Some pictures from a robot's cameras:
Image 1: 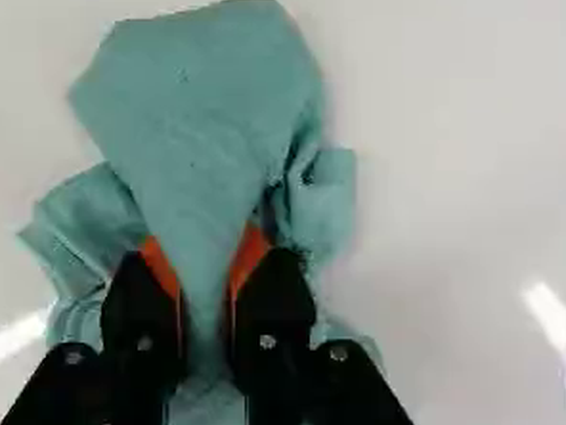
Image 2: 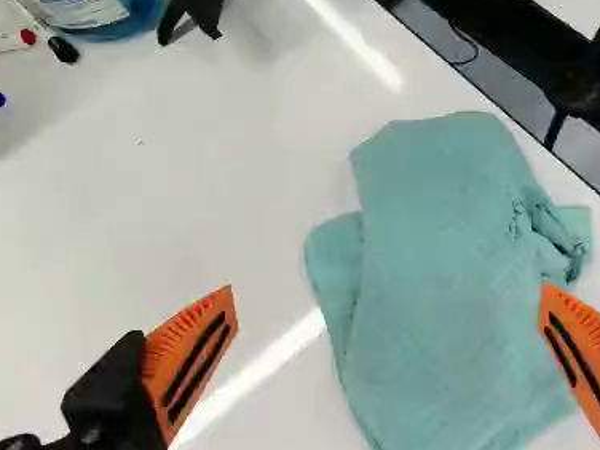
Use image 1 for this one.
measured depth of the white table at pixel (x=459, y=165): 8.5 inches
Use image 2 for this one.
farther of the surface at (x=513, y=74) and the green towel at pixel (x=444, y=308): the surface at (x=513, y=74)
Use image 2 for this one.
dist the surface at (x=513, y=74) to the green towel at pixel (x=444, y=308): 8.4 inches
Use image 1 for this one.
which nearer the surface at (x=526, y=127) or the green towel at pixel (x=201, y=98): the green towel at pixel (x=201, y=98)
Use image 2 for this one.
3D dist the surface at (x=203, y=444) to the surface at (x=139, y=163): 9.2 inches
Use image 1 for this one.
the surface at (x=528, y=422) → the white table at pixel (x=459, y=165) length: 4.1 inches
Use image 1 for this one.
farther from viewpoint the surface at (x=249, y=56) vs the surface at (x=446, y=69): the surface at (x=446, y=69)
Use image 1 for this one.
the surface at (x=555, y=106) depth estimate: 8.6 inches
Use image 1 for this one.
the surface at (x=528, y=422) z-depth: 8.2 inches
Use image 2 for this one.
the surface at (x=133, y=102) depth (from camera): 15.4 inches
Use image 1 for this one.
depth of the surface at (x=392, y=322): 8.3 inches
